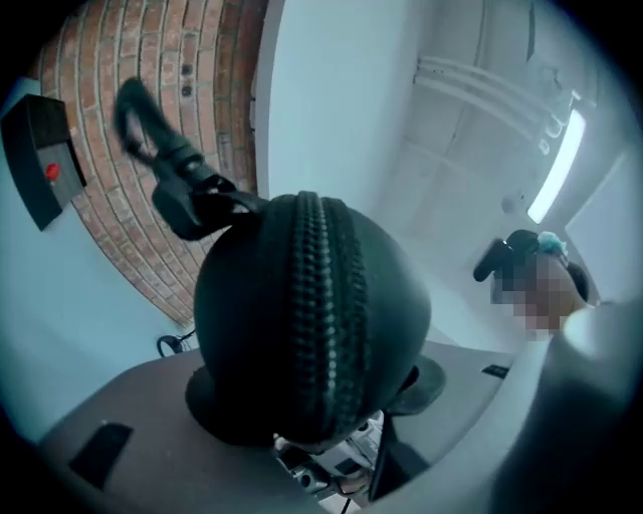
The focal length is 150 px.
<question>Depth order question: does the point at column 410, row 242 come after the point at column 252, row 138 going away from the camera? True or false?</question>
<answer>true</answer>
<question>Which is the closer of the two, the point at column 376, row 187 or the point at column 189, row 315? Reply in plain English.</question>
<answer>The nearer one is the point at column 189, row 315.</answer>
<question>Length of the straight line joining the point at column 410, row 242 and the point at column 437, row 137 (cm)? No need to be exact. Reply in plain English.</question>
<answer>129 centimeters or so.</answer>
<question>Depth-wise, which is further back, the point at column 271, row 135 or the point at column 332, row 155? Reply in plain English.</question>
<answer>The point at column 332, row 155 is further.</answer>
